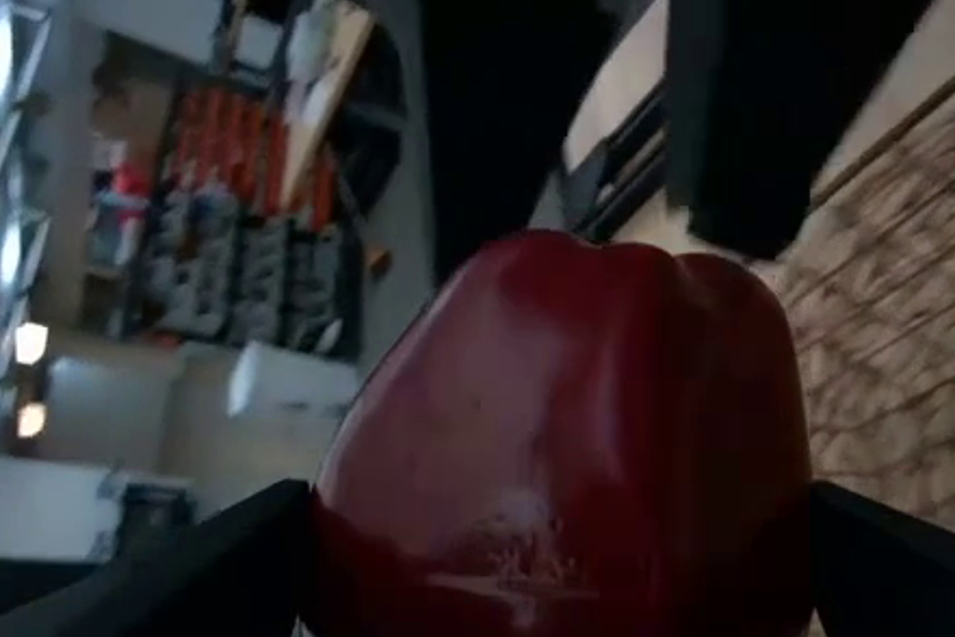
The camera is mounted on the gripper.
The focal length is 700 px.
1. Determine how far the end effector tips are from the dark red apple at pixel x=557, y=612. Report lengths in cm. Round it. Number only.
3
